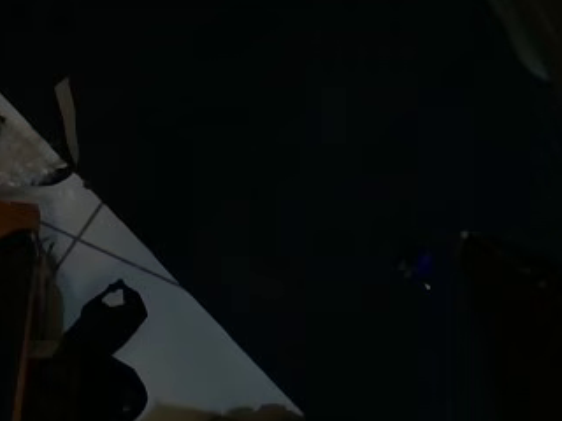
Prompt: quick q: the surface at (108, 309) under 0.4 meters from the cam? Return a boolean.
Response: False

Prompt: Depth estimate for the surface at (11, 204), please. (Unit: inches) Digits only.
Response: 25.4

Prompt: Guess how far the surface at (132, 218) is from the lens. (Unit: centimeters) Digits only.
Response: 79.5

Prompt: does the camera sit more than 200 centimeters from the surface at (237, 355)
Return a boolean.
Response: False

